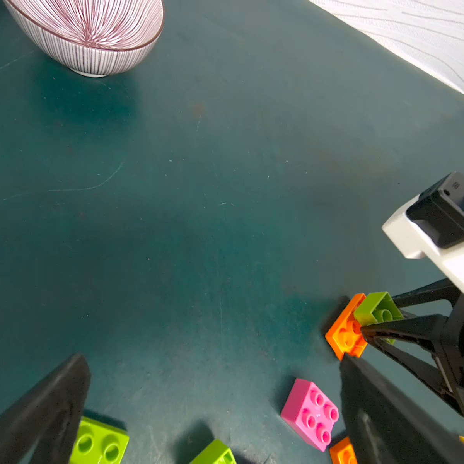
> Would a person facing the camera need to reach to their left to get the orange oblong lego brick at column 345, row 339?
yes
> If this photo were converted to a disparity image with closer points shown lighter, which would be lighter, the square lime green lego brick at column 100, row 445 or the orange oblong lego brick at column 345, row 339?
the square lime green lego brick
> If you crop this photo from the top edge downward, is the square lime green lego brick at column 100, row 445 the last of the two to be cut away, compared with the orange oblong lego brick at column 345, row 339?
yes
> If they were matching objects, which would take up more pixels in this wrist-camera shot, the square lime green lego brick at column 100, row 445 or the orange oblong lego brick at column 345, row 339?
the square lime green lego brick
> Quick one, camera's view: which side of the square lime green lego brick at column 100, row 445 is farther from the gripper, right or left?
left
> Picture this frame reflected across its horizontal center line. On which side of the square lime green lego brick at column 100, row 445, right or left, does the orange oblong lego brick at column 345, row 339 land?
right
